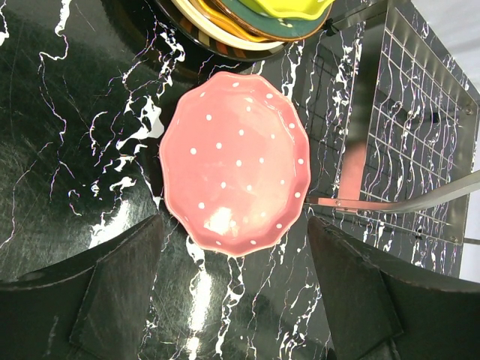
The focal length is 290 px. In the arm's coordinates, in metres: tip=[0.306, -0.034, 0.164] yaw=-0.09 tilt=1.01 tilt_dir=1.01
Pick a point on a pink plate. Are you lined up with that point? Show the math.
Pink plate: at (235, 157)
Where the gripper would land, going straight down: (141, 200)
Error right in the image ~ 0.099 m
Error up in the image ~ 0.046 m
Image right, in the arm's axes = (cos(yaw), sin(yaw)) = (cos(-0.09), sin(-0.09)) = (0.996, -0.090)
Image up, in the arm's axes = (-sin(yaw), cos(yaw)) = (0.090, 0.996)
Move = error right * image right + error up * image up = 0.099 * (0.996, -0.090) + 0.046 * (0.090, 0.996) = (0.103, 0.037) m
Goal = tip + move = (0.306, -0.034) + (0.103, 0.037) = (0.409, 0.003) m
Length of the move = sqrt(0.103**2 + 0.037**2) = 0.109 m
Lined up (within 0.02 m)? 0.109 >= 0.02, so no
